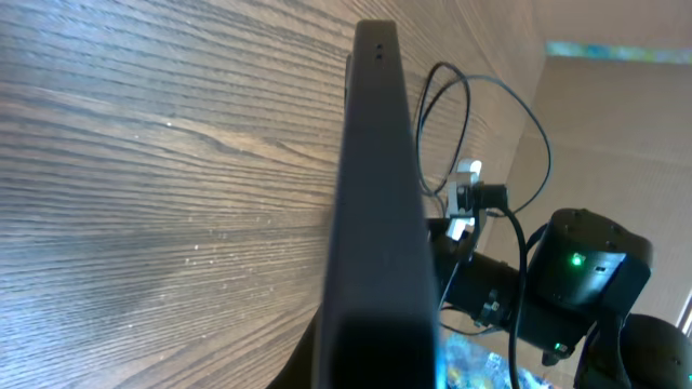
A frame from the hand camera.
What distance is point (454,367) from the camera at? 105.4 cm
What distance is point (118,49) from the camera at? 17.6 cm
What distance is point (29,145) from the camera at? 16.0 cm
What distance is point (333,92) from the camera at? 31.1 cm
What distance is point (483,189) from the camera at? 31.0 cm
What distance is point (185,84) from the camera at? 20.8 cm
